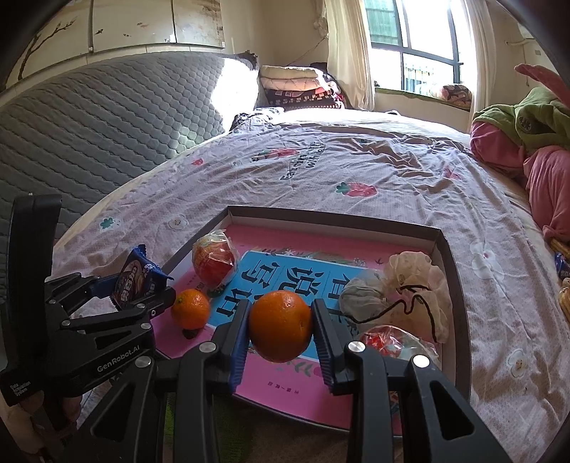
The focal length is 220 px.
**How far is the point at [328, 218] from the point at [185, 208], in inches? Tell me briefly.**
Best guess: 10.3 inches.

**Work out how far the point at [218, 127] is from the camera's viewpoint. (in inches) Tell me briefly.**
It's 40.9 inches away.

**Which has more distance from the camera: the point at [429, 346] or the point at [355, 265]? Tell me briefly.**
The point at [355, 265], it's more distant.

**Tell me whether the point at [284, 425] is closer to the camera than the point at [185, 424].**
No

